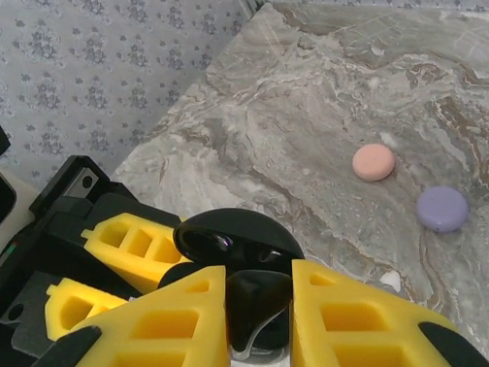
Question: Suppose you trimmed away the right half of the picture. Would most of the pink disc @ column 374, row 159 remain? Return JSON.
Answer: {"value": "no"}

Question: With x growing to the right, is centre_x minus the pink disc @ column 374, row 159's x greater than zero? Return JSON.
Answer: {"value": "no"}

